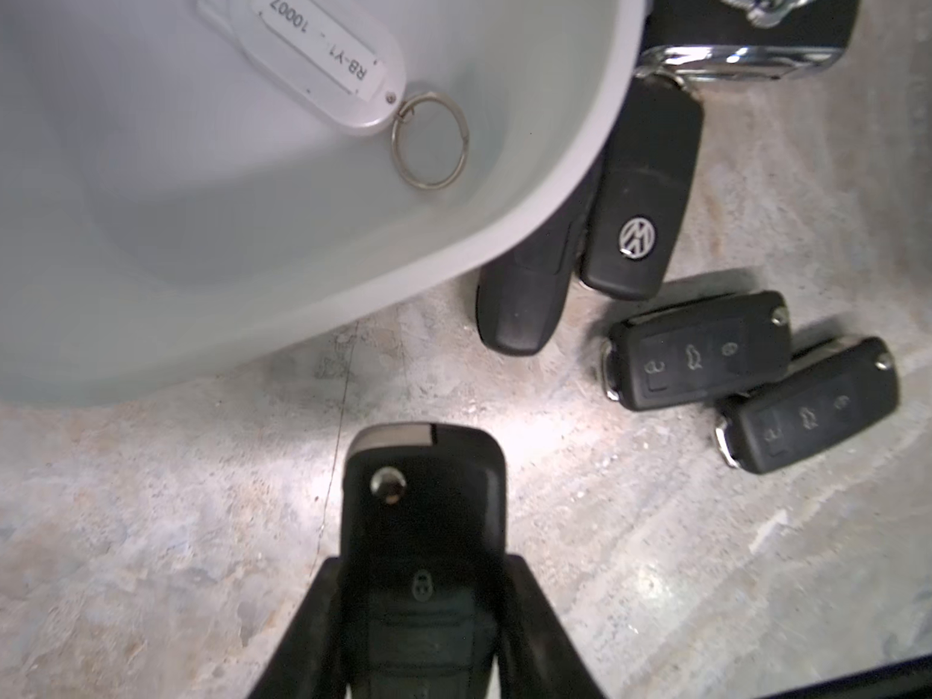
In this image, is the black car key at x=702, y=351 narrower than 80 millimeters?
Yes

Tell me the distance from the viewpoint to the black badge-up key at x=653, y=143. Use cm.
13.1 centimeters from the camera.

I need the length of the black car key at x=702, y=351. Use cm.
It comes to about 6.8 centimeters.

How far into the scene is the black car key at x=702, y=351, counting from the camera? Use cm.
I'd say 14.4 centimeters.

